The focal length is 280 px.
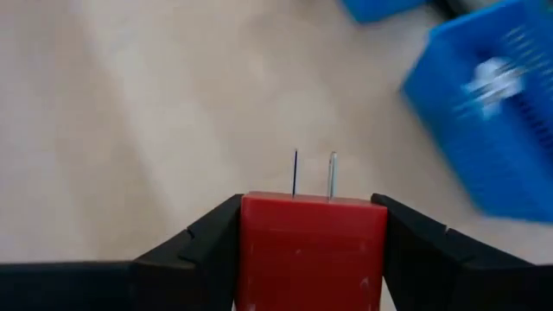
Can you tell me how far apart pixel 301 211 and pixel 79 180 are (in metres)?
0.157

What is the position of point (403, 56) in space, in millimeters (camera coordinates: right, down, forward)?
(112, -89, 247)

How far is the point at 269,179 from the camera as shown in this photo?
0.634 feet

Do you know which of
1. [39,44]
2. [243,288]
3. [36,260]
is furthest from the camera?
[39,44]

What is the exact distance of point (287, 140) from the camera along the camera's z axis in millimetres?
205

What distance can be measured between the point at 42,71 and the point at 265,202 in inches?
7.85

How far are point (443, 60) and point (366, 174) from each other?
3.63 inches

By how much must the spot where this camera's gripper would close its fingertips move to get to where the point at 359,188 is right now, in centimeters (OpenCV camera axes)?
(5.0, 0.5, 9.4)

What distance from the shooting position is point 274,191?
19.1cm

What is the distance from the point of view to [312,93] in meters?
0.221

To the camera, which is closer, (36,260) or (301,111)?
(36,260)

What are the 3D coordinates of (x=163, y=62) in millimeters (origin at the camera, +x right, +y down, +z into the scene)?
(-84, -69, 204)

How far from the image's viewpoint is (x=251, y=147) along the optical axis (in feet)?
0.649

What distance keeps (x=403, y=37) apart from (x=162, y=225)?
0.256 metres

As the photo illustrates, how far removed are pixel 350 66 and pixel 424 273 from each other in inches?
7.89

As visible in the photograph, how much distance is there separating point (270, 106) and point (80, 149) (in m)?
0.129

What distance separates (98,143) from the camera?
178 millimetres

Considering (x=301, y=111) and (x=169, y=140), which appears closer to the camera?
(x=169, y=140)

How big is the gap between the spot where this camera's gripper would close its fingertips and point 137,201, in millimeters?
117

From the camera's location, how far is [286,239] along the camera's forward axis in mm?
79

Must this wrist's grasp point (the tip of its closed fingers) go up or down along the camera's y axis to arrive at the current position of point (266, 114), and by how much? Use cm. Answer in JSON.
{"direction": "up", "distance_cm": 5.0}

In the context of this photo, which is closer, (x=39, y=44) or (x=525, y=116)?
(x=39, y=44)

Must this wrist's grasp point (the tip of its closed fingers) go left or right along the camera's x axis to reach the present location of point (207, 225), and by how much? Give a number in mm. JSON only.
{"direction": "left", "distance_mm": 30}

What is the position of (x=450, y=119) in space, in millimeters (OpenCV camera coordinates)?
(123, -27, 197)

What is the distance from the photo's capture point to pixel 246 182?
0.189 m

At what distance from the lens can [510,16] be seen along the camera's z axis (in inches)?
8.59

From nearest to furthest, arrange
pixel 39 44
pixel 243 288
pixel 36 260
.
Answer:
pixel 243 288, pixel 36 260, pixel 39 44
